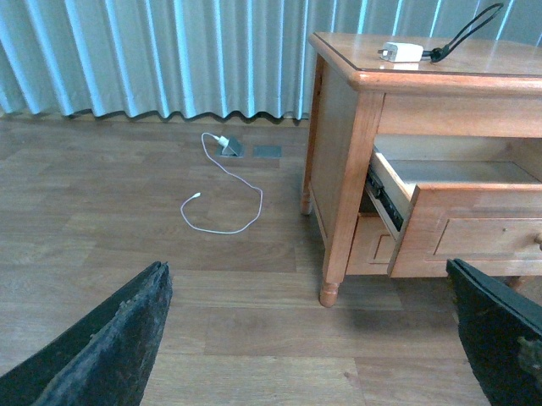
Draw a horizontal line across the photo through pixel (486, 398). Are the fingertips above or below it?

In the photo, the fingertips are above pixel (486, 398).

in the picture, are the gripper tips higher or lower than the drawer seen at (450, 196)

In the picture, the gripper tips appear lower than the drawer seen at (450, 196).

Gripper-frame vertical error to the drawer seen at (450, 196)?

It's 11.4 cm down in the gripper's frame.

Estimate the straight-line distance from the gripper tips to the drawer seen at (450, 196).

About 35.1 cm straight-line.

